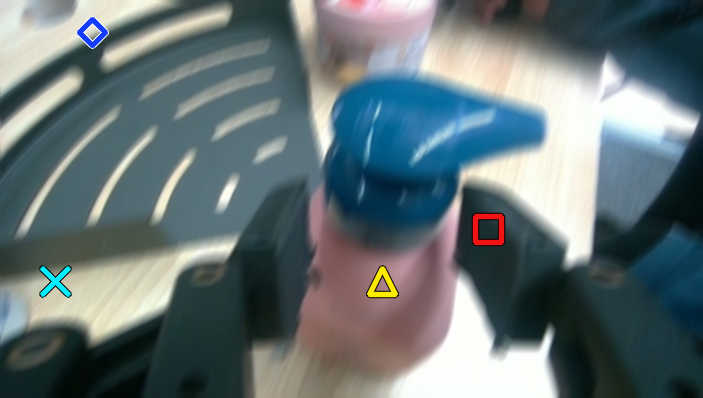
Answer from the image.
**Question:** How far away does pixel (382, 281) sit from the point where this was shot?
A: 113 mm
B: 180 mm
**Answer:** A

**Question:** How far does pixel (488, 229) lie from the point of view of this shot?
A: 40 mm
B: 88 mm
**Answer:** B

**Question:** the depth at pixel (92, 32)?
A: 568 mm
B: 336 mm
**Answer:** B

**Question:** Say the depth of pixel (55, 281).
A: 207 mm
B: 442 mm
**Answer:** A

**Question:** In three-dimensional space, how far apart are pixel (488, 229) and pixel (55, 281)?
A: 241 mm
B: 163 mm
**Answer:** A

